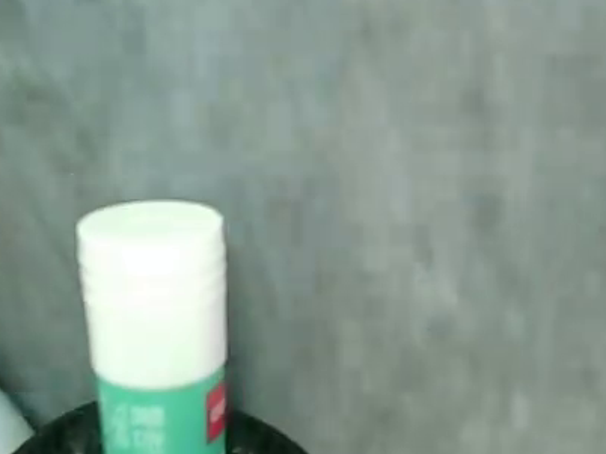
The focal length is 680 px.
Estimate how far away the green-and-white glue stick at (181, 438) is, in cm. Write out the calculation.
Physical size ≈ 2.0 cm
Endpoints: (102, 445), (225, 435)
Apparent size = √((225 − 102)² + (445 − 435)²) = 123 px
Depth = focal length × physical size / apparent size = 680 × 2.0 / 123 = 11.1 cm
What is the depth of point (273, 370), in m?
0.114
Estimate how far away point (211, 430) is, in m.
0.106
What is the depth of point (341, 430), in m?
0.120
